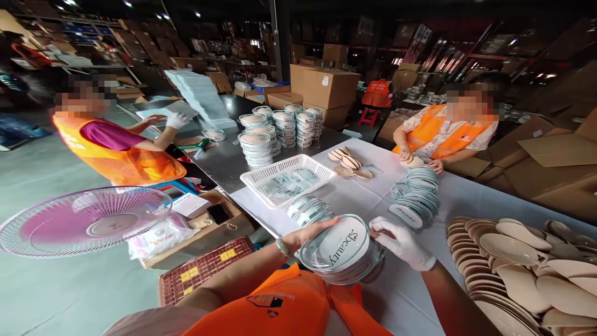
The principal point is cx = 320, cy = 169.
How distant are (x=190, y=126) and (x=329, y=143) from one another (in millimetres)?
1423

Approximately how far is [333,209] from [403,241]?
0.47m

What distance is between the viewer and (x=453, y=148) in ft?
3.18

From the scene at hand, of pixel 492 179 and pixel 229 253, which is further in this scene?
pixel 492 179

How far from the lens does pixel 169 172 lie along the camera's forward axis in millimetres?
1215

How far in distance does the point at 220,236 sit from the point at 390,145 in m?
2.62

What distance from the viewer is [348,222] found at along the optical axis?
35.5cm

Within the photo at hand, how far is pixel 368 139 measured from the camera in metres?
2.88

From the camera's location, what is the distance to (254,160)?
0.92 meters

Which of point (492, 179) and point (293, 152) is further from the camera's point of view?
point (492, 179)

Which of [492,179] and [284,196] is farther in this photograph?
[492,179]

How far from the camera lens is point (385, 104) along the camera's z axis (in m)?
2.65

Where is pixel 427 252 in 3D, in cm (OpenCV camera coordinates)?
(19.7, 20.2, 27.2)

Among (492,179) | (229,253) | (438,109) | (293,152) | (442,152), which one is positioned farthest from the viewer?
(492,179)

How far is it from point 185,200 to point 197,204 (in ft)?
0.32

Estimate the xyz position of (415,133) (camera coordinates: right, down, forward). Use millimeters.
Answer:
(651, -326, 1011)

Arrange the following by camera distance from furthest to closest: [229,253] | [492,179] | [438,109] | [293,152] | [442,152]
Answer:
[492,179] → [293,152] → [442,152] → [438,109] → [229,253]

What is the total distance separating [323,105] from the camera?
2289mm

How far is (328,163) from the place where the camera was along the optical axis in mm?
1016

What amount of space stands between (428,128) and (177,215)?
5.735 feet

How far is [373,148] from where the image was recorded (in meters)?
1.29

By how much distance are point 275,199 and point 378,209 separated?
1.746 feet

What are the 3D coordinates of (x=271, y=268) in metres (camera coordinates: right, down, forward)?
(-0.104, 0.279, 0.315)
